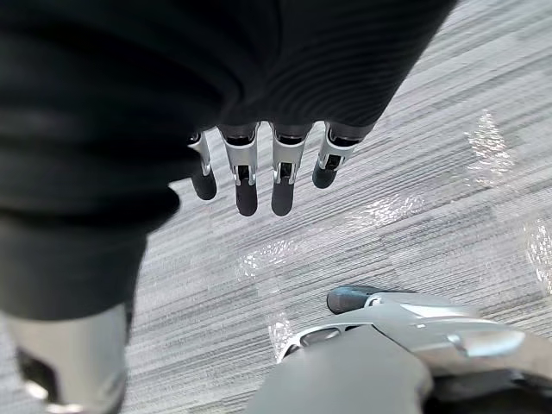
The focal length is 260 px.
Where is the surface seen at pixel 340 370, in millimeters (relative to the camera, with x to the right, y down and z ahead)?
(32, 68, 116)

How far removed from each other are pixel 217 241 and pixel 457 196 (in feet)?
1.716

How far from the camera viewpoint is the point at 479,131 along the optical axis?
0.511 m

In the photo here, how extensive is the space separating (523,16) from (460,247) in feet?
1.694

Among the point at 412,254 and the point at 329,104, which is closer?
the point at 329,104

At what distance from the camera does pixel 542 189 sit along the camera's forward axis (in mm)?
465

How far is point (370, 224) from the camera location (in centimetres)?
54.1

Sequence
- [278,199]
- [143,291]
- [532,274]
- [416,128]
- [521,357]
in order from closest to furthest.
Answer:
1. [521,357]
2. [278,199]
3. [532,274]
4. [416,128]
5. [143,291]

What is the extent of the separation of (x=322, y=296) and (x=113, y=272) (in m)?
0.539

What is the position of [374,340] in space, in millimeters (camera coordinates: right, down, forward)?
(55, 64, 136)

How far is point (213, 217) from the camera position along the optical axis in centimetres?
66.6

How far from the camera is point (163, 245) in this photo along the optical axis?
2.315ft

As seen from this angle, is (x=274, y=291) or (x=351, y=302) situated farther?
(x=274, y=291)

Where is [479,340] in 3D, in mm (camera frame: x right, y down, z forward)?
(89, 52, 109)

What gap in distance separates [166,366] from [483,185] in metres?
0.804

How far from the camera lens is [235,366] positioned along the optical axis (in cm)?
58.7

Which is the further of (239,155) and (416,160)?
(416,160)

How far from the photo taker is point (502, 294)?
45.8 centimetres

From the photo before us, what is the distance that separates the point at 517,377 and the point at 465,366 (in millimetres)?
24

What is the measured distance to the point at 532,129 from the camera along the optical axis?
1.590 feet

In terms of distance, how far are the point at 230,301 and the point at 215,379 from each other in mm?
176

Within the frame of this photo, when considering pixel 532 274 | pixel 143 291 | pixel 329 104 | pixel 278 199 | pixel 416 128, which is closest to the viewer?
pixel 329 104

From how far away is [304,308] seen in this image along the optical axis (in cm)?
55.9
